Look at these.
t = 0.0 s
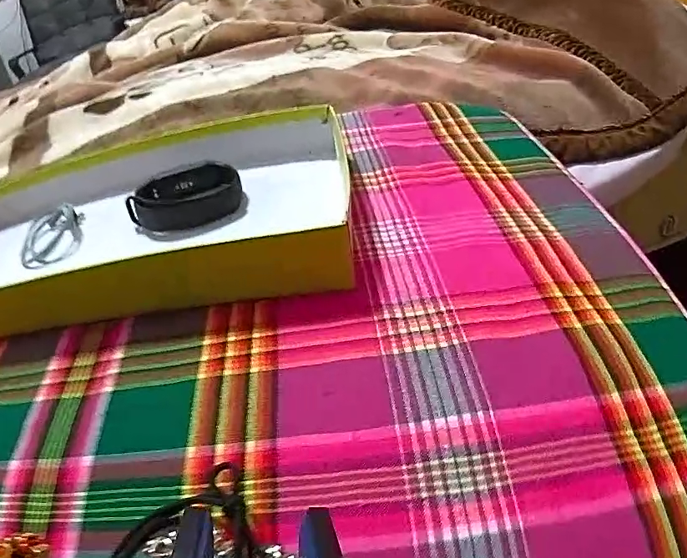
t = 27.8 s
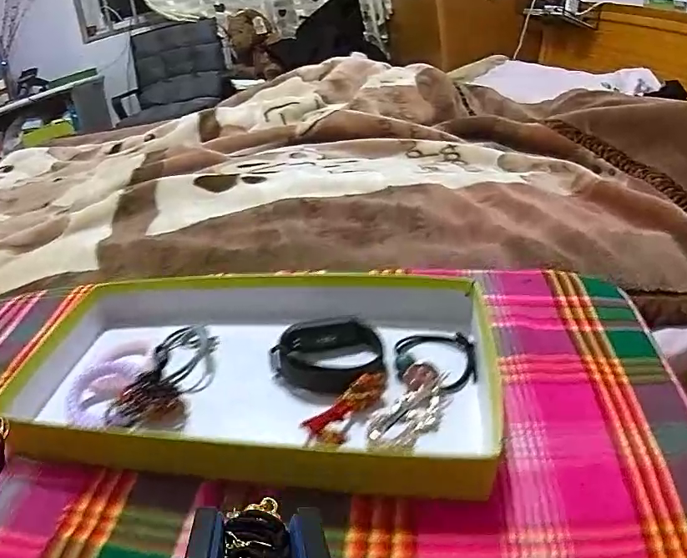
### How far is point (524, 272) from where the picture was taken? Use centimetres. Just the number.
40.4

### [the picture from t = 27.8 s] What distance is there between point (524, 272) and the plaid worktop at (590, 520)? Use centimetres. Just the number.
23.4

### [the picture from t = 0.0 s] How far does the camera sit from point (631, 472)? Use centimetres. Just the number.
13.9

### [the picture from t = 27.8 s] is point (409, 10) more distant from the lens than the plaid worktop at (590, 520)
yes

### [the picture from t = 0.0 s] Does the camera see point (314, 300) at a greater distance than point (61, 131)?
no

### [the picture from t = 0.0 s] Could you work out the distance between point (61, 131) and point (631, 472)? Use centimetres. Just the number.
83.7

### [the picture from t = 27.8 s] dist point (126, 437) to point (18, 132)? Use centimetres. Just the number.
248.6

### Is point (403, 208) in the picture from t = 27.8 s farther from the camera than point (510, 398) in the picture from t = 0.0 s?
yes

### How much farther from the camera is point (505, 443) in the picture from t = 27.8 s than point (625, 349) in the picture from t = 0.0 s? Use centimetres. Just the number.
6.9

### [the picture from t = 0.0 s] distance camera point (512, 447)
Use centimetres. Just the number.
15.2

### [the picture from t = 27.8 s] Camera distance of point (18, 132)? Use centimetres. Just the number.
207.7

